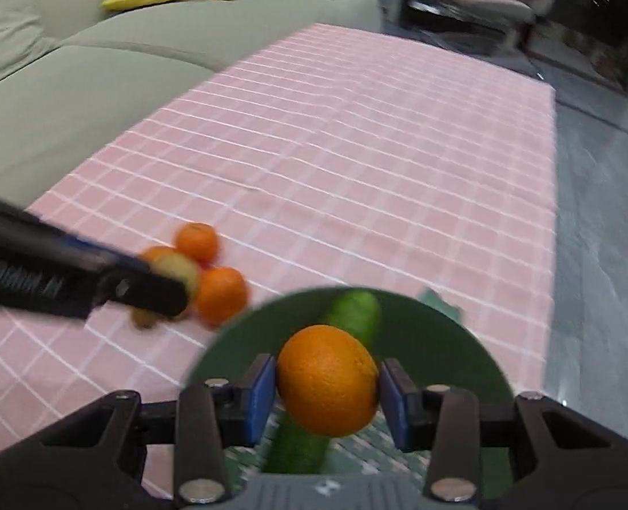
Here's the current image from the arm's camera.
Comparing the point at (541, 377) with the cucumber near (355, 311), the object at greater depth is the point at (541, 377).
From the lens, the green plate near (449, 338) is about 263 mm away.
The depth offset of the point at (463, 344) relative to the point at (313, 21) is -829 mm.
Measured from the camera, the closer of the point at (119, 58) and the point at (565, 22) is the point at (119, 58).
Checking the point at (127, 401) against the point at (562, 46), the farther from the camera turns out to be the point at (562, 46).
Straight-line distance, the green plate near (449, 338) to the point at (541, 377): 130 mm.
